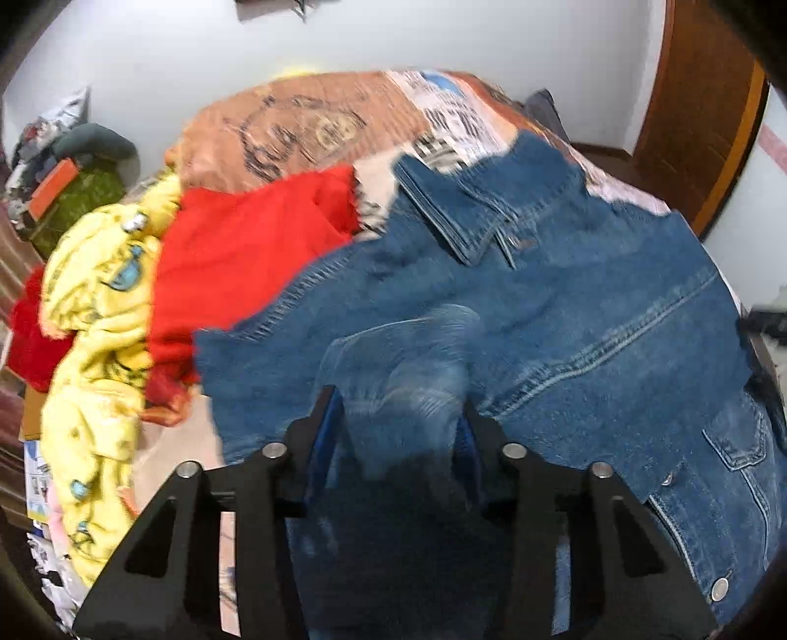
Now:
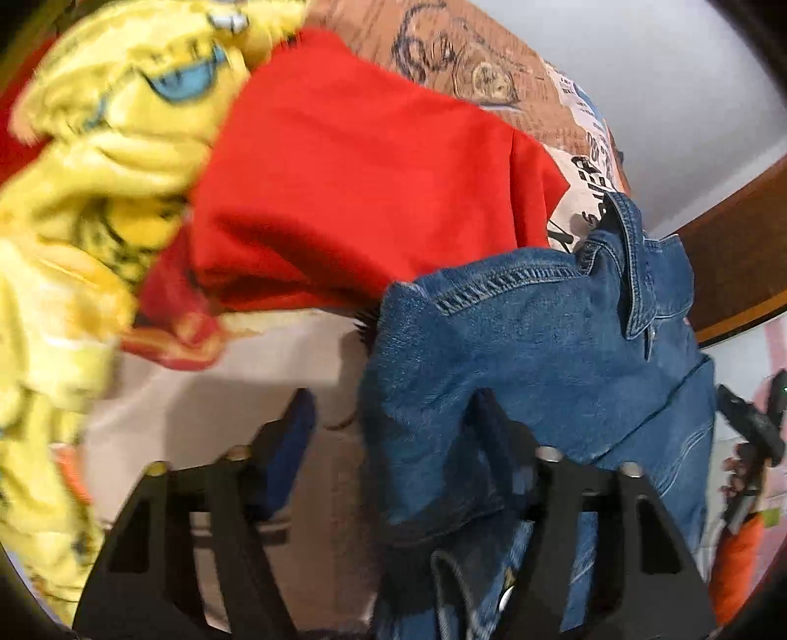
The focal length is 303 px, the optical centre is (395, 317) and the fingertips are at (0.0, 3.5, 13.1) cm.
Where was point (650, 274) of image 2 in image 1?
[484, 192]
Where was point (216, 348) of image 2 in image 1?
[189, 407]
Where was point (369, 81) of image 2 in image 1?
[223, 209]
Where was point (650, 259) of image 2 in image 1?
[478, 180]
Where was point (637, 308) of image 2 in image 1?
[454, 234]
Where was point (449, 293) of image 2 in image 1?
[262, 322]
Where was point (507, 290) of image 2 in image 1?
[301, 298]
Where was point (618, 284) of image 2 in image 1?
[418, 228]
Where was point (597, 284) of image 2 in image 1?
[377, 247]
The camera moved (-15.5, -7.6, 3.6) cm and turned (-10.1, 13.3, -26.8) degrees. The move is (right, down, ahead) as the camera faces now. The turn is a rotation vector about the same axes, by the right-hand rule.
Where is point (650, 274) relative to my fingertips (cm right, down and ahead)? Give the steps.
Same point in image 1: (484, 192)
Lens distortion: too large to triangulate
Estimated depth ≈ 20.2 cm
Right of the camera ≈ 23.4 cm
Down from the camera ≈ -3.9 cm
Offset = (right, down, depth) − fingertips = (23.4, -3.9, 20.2) − (0.0, 3.5, 13.1) = (23.4, -7.4, 7.1) cm
Between the fingers? no
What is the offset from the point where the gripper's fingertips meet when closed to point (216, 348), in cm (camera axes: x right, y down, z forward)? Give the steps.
Same point in image 1: (189, 407)
Lens distortion: too large to triangulate
Estimated depth ≈ 14.5 cm
Right of the camera ≈ -9.8 cm
Down from the camera ≈ 1.7 cm
Offset = (right, down, depth) − fingertips = (-9.8, 1.7, 14.5) − (0.0, 3.5, 13.1) = (-9.8, -1.8, 1.4) cm
Between the fingers? no
